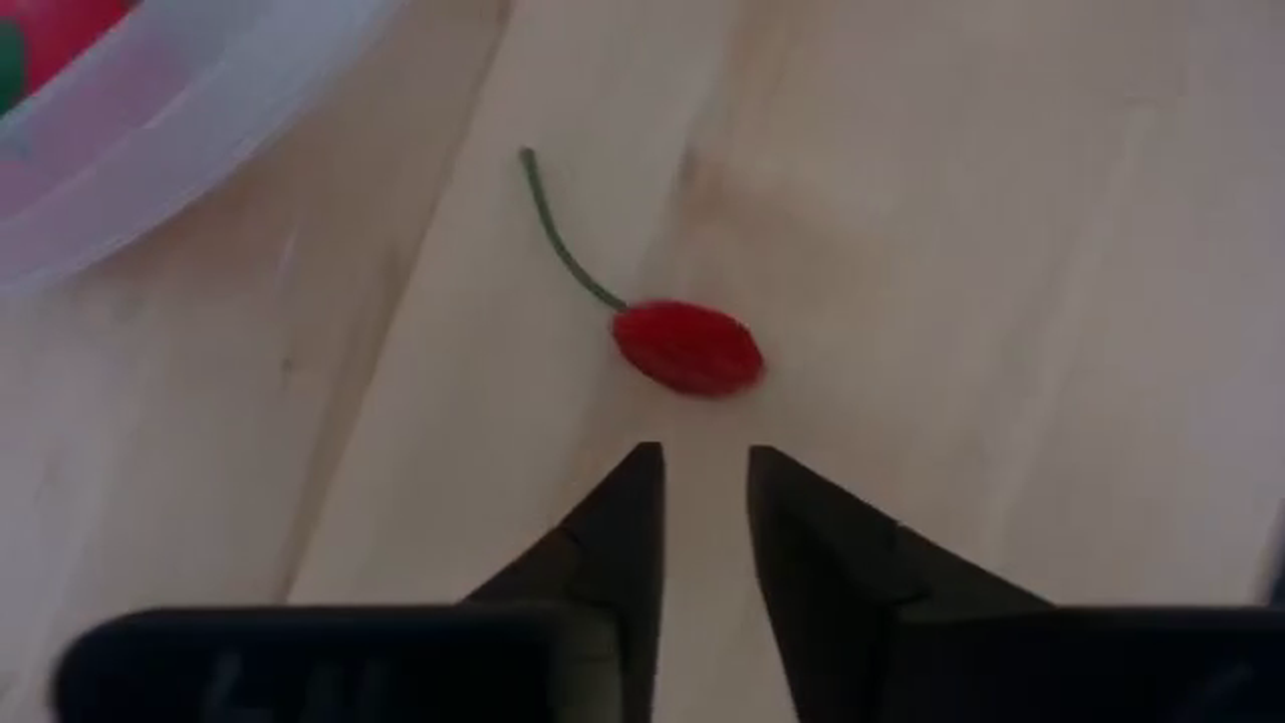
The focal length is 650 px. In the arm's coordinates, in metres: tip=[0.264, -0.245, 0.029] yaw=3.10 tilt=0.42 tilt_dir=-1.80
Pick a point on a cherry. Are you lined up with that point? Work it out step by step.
Cherry: pixel (685, 346)
Spot straight below the gripper: (678, 461)
Offset right in the picture ≈ 0.001 m
Offset up in the picture ≈ 0.026 m
Picture right, in the arm's axes = (cos(yaw), sin(yaw)) = (cos(3.10), sin(3.10)) = (-0.999, 0.042)
Picture up, in the arm's axes = (-sin(yaw), cos(yaw)) = (-0.042, -0.999)
Move = offset right × picture right + offset up × picture up = 0.001 × (-0.999, 0.042) + 0.026 × (-0.042, -0.999) = (-0.002, -0.026) m
Goal = tip + move = (0.264, -0.245) + (-0.002, -0.026) = (0.262, -0.271) m
Length of the move = √((-0.002)² + (-0.026)²) = 0.026 m
Lined up (within 0.02 m)? 0.026 ≥ 0.02, so no
